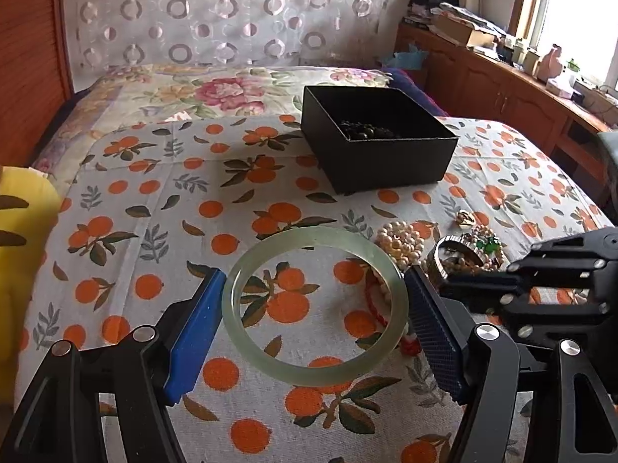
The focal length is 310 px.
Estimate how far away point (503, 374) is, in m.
0.054
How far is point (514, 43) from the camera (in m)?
1.471
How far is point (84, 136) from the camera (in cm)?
65.6
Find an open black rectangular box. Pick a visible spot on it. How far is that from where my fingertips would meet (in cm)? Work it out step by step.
Where the fingertips would meet: pixel (315, 273), depth ≈ 13.1 cm
Open black rectangular box: pixel (379, 147), depth ≈ 26.1 cm
Ahead = object depth - fingertip depth = 26.1 - 13.1 = 13.0 cm
Right of the fingertips ≈ 5.5 cm
Down from the fingertips ≈ -7.3 cm
Straight-line distance = sqrt(ahead^2 + right^2 + down^2) = sqrt(13.0^2 + 5.5^2 + (-7.3)^2) = 15.9 cm
